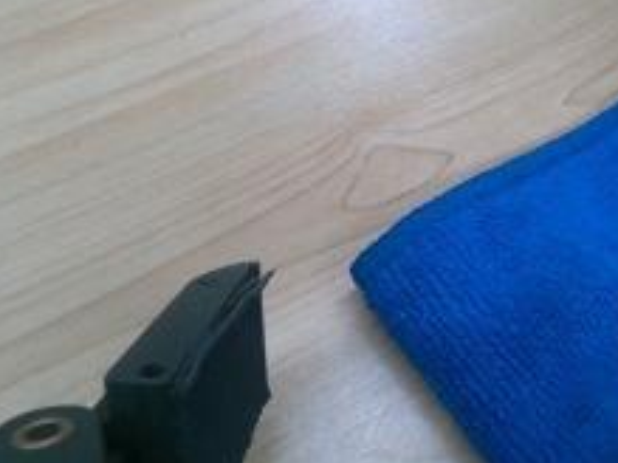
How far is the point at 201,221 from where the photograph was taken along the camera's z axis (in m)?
0.143

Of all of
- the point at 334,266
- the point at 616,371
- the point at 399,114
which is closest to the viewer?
the point at 616,371

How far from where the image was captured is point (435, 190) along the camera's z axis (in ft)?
0.479

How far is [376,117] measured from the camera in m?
0.158

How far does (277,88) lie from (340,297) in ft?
0.200

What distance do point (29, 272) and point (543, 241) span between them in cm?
10.7

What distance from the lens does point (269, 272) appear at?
0.446 ft

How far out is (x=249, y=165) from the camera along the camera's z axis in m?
0.151

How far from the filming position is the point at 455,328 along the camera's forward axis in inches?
3.92

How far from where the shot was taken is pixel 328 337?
128 mm

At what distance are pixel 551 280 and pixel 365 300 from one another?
3.7 centimetres

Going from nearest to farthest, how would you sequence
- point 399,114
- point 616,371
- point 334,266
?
1. point 616,371
2. point 334,266
3. point 399,114

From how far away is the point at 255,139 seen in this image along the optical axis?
155mm

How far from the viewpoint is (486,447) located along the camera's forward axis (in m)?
0.099

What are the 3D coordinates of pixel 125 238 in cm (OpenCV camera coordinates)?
(-4.0, 0.2, 14.1)

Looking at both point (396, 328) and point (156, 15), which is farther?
point (156, 15)

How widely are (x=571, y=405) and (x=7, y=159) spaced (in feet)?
0.440

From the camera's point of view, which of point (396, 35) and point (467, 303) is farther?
point (396, 35)

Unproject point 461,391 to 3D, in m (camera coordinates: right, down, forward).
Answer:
(0.025, 0.026, 0.096)

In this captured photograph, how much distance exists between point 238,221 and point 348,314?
0.110 ft

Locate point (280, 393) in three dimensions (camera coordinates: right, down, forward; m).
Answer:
(-0.005, 0.032, 0.122)

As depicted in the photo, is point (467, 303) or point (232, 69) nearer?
point (467, 303)

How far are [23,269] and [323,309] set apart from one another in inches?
2.51
